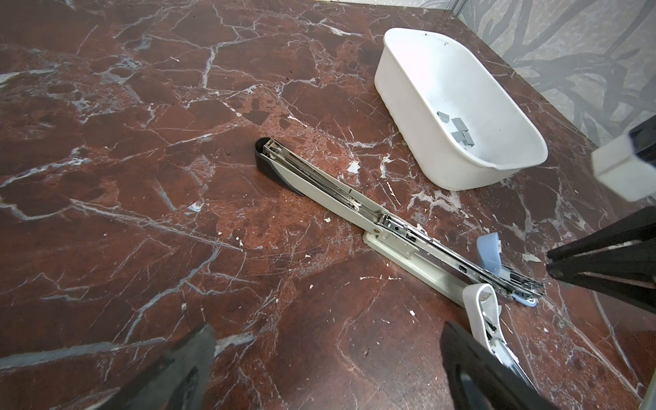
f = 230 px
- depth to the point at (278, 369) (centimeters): 17
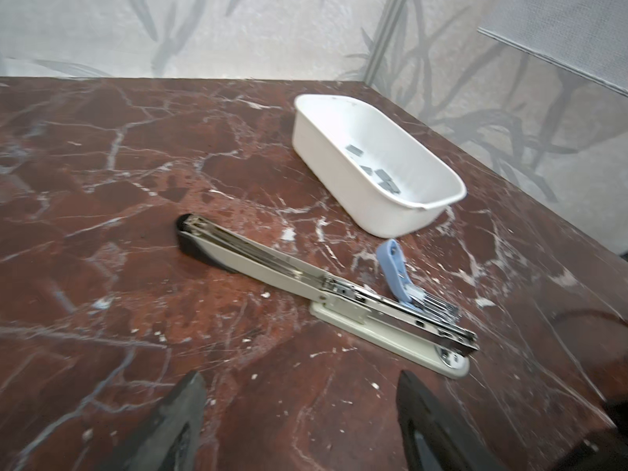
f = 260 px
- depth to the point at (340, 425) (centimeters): 19
